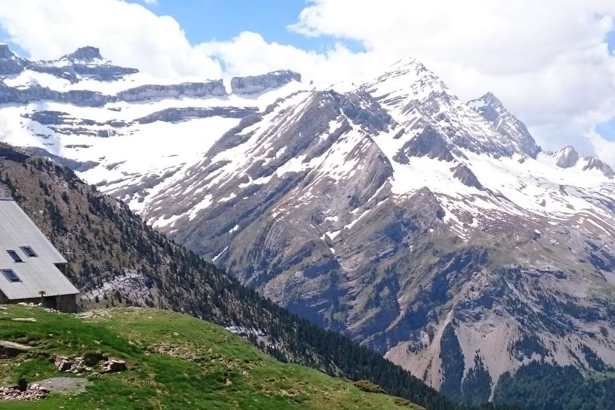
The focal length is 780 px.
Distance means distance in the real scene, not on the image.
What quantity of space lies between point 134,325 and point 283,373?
1339 cm

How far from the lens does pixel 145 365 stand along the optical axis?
55.8 m

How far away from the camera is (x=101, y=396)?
50.0 metres

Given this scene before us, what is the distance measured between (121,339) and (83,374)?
6.41 m

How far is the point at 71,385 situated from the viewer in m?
50.7

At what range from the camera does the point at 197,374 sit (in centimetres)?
5684

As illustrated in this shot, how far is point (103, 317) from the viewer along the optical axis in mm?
68013

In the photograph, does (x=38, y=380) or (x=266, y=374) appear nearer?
(x=38, y=380)

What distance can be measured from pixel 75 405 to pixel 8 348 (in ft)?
28.9

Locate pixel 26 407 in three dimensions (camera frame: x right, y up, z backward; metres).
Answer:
(-16.93, -12.21, -46.45)

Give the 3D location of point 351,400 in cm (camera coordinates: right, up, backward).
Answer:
(342, -1540, -6039)

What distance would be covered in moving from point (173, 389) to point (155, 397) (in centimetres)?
206

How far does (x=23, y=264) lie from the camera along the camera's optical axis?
77101mm

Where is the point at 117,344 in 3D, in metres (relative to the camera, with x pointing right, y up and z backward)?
(-14.17, -10.43, -57.68)

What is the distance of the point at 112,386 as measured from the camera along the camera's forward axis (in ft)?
169

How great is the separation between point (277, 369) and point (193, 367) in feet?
25.1

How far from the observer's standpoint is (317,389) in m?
60.6

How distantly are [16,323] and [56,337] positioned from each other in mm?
3520

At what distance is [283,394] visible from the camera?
57.9 meters
